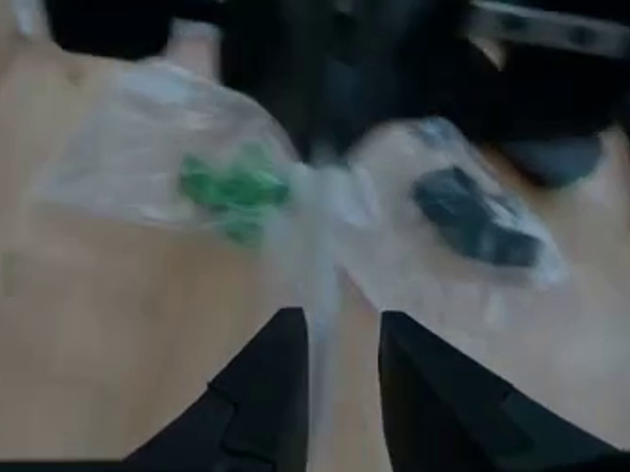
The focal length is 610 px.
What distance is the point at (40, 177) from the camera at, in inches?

13.2 in

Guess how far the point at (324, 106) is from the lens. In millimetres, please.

132 mm

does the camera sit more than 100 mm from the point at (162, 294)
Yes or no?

yes

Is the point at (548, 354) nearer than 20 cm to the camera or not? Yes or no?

no

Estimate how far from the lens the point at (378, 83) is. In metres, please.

0.142 m

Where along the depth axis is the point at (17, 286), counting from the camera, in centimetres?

29.9 cm

